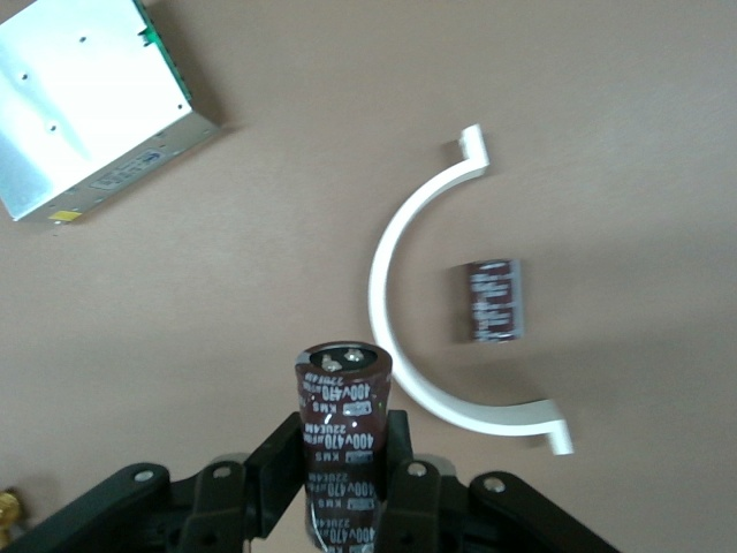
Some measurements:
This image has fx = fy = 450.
Prompt: Can you see whether the dark brown capacitor at pixel column 343, row 387 or the metal box at pixel column 82, row 104 is farther from the camera?
Response: metal box

Prompt: Roughly how far is the metal box at pixel column 82, row 104 from the dark brown capacitor at pixel column 343, row 387 in the actual scene (metres)? Leave out the unit.
Response: 0.246

Prompt: The white arc bracket at pixel column 379, row 288 is how far from the camera (metres)? Leave out the unit.
Response: 0.262

Prompt: In this picture, how far from the camera is the point at column 661, row 257 (metres)? Leave out the unit.
Response: 0.271

Prompt: Need depth of the point at column 309, row 47 from the camera. (in metres) Leave out the unit.
Response: 0.279

Prompt: Does the point at column 624, row 172 sit beyond the 0.7 meters mark from the camera? True or false?
Response: false

Prompt: From where the camera stands, is the point at column 63, row 105 or the point at column 374, row 528 closer?
Response: point at column 374, row 528

